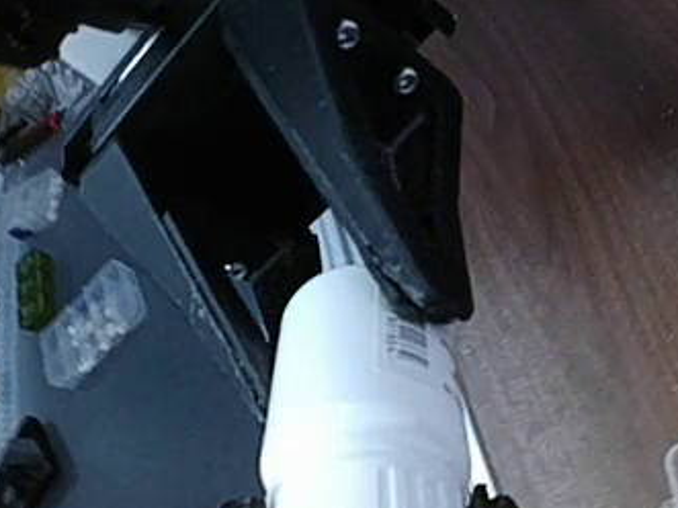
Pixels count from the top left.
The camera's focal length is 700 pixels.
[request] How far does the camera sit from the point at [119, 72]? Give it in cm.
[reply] 16.6 cm
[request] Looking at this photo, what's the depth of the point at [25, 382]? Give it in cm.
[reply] 67.1 cm
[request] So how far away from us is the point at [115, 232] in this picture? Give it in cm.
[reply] 15.1 cm
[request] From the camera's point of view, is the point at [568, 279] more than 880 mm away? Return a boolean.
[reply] false
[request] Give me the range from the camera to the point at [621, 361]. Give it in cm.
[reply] 36.9 cm
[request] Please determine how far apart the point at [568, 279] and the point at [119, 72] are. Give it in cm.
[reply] 31.3 cm
